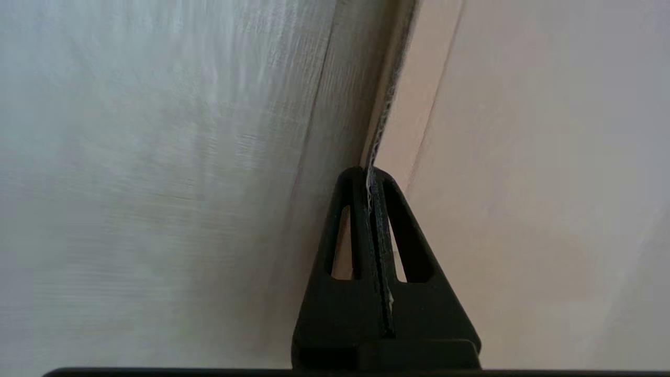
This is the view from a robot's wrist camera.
Nearer to camera: pixel (196, 123), or pixel (199, 350)? -> Pixel (196, 123)
Could you estimate how far pixel (293, 164) is from the camera? No need to be exact. -> 175 millimeters
I'd like the distance from the camera to pixel (298, 57). No need to be exact. -> 157 millimeters
How far back from the lens is pixel (306, 230)? No need to be exact. -> 187 millimeters
How far from the camera would you say pixel (246, 151) is? No need to be exact. -> 165 millimeters
How far back from the lens is pixel (293, 177)? No need to be exact. -> 178 millimeters
Estimate the true distance between pixel (293, 177) and pixel (199, 350). No need to be exact. -> 109 millimeters
